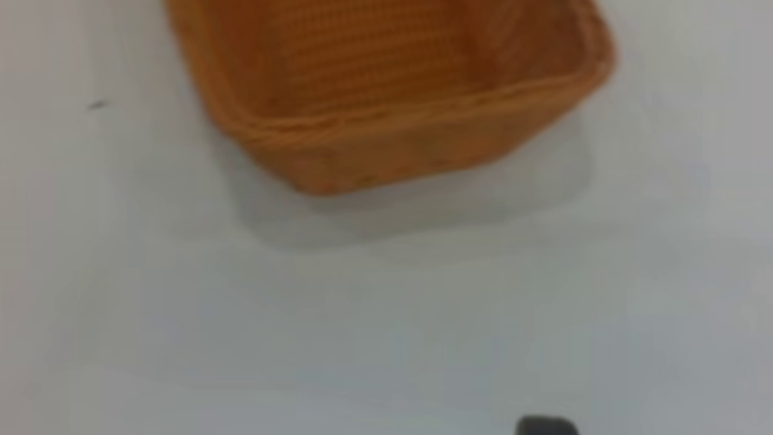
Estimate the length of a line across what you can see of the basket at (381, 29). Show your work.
True size ≈ 20.2 cm
Edges: (179, 35), (608, 35)
Apparent size = 608 - 179 = 429 px
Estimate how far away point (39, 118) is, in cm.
54.6
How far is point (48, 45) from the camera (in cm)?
57.5
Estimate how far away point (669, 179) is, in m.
0.529
